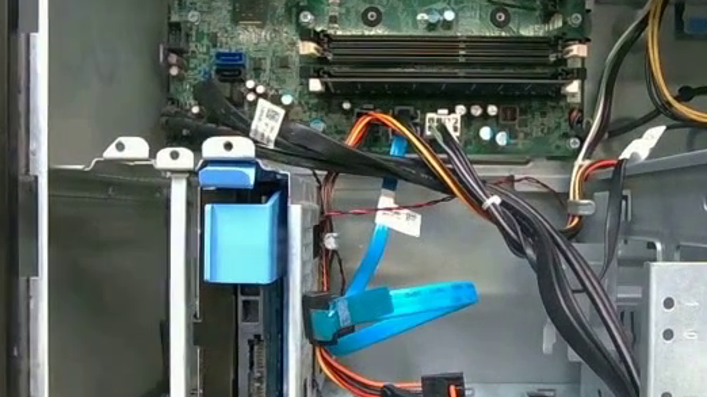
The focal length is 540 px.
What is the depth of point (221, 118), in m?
0.260
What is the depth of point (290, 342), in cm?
18.8
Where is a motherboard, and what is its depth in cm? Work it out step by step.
Position in the image: (335, 4)
Endpoints: (169, 24), (587, 24)
Apparent span = 587 − 169 = 418 px
Real span ≈ 24.1 cm
Depth = focal length × real span ÷ apparent span = 540 × 24.1 ÷ 418 = 31.1 cm
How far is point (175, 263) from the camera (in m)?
0.180
